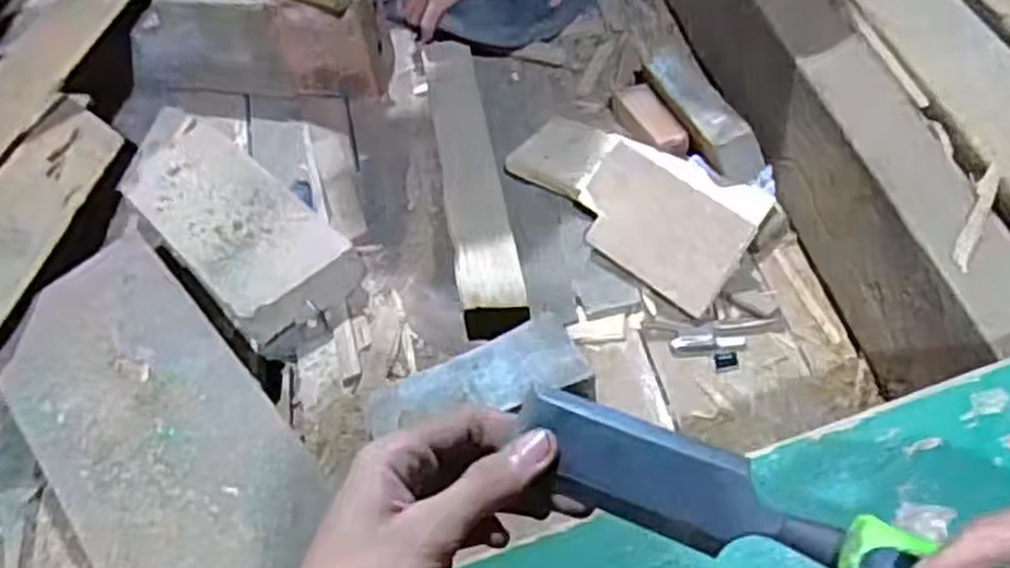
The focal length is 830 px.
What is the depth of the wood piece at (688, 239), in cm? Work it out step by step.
Edges: (587, 186), (740, 262)
True span ≈ 13.8 cm
Span in the image = √((740 − 587)² + (262 − 186)²) = 171 px
Depth = focal length × true span ÷ span in the image = 830 × 13.8 ÷ 171 = 67.0 cm
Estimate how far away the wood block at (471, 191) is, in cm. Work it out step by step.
Edges: (442, 42), (501, 334)
True span ≈ 28.0 cm
Span in the image = √((501 − 442)² + (334 − 42)²) = 298 px
Depth = focal length × true span ÷ span in the image = 830 × 28.0 ÷ 298 = 78.0 cm
